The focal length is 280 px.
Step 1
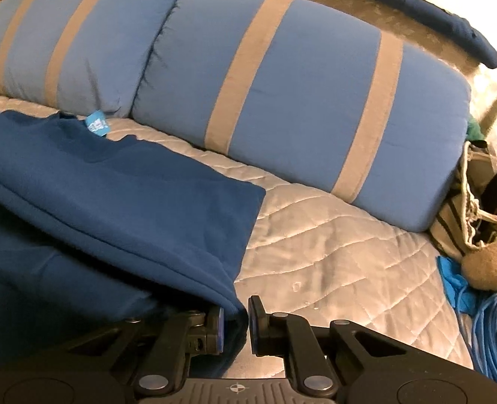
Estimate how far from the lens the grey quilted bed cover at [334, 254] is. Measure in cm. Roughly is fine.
29 cm
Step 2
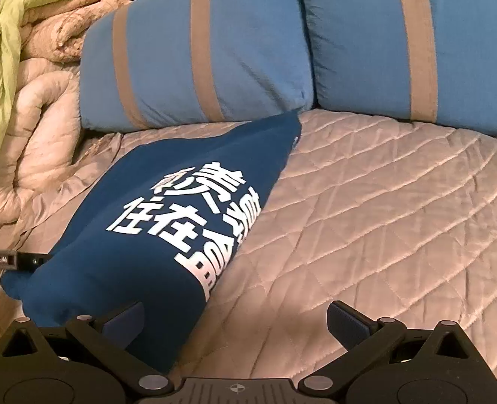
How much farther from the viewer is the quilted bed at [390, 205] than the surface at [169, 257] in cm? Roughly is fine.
9 cm
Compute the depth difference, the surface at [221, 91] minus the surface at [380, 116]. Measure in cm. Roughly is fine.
9 cm
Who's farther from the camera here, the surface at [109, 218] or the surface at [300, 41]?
the surface at [300, 41]
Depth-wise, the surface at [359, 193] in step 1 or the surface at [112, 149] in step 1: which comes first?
the surface at [112, 149] in step 1
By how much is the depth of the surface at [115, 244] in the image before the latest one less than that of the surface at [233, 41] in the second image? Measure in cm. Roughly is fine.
32 cm
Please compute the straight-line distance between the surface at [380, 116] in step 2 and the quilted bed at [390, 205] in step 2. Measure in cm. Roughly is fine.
20 cm
